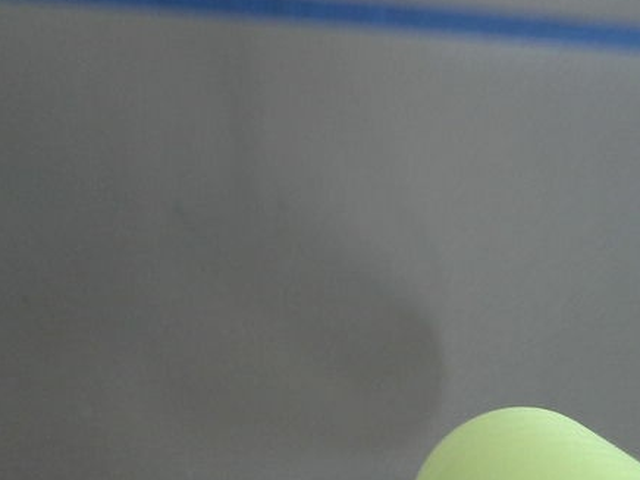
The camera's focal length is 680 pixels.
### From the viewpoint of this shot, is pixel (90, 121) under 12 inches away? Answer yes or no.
Yes.

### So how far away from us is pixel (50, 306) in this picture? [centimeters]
Around 23.0 centimeters.

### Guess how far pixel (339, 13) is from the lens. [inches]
Around 9.3 inches.

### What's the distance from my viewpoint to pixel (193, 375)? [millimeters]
Around 232 millimeters.

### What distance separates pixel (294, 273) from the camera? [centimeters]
Around 23.4 centimeters.

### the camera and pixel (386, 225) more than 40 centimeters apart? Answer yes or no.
No.

